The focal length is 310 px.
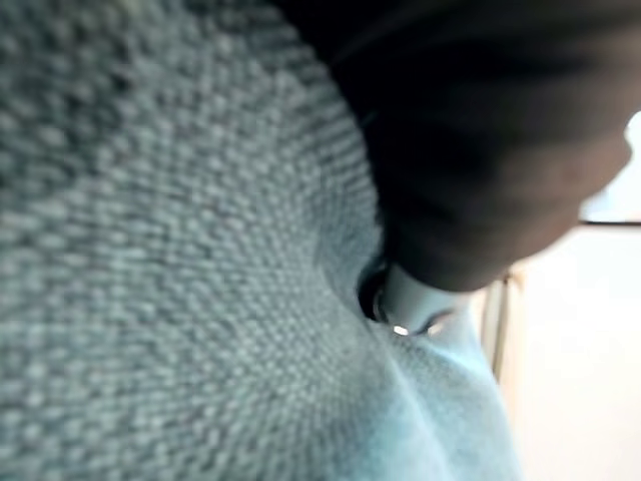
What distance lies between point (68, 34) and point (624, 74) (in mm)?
83

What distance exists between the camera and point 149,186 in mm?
61

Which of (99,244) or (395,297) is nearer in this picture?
(99,244)

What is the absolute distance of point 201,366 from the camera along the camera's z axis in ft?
0.229

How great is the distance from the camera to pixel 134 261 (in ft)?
0.210

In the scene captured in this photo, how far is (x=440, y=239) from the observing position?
0.068 metres

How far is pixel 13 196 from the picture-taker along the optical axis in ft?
0.158

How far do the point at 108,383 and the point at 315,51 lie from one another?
7.7cm

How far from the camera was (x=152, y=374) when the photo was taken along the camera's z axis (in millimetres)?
67

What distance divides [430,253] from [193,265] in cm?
5.2

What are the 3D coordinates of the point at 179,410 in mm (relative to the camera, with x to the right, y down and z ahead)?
(-32, 33, 69)

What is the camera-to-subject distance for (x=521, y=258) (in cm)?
6.8

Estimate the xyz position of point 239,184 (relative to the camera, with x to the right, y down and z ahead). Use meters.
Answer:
(-0.018, -0.015, 0.064)

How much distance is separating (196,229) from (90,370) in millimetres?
34

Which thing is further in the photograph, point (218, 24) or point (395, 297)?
point (395, 297)

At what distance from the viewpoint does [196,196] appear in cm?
6.3

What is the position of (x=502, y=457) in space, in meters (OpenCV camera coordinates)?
(0.056, 0.063, 0.100)

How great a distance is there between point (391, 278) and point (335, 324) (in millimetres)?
20

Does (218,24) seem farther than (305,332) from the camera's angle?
No

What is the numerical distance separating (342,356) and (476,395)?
0.044 meters

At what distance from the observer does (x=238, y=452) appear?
2.71 inches
